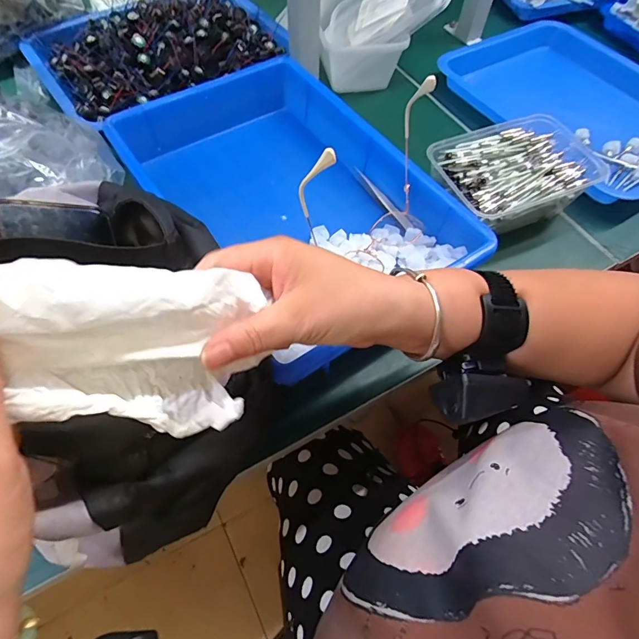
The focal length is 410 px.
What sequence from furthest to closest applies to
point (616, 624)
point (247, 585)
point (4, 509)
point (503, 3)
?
point (247, 585), point (503, 3), point (616, 624), point (4, 509)

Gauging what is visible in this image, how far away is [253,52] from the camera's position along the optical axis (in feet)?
1.880

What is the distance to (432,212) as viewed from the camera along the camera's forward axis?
423 mm

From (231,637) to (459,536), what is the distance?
0.892 m

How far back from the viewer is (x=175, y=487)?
248 millimetres

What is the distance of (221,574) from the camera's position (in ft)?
2.999

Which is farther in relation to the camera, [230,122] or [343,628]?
[230,122]

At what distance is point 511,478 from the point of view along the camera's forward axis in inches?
10.05

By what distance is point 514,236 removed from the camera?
47.2 centimetres

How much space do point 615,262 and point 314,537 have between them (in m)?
0.464

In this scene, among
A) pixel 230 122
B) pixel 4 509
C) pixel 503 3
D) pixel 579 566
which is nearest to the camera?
pixel 4 509

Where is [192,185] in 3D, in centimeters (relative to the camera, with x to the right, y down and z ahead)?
(-15.0, -15.8, 48.5)

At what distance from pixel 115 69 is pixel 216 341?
501 millimetres

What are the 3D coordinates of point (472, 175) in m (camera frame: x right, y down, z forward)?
(0.162, -0.153, 0.436)

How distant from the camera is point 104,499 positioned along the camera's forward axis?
0.781 feet

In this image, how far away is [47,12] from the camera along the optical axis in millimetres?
590

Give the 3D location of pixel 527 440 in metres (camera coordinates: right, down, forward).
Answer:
(0.138, 0.080, 0.274)

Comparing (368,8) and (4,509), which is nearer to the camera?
(4,509)

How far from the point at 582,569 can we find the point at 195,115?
55.6 centimetres

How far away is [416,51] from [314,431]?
542mm

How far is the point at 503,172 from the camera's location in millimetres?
439

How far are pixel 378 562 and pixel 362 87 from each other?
1.940ft

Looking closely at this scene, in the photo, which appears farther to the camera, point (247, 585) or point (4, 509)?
point (247, 585)
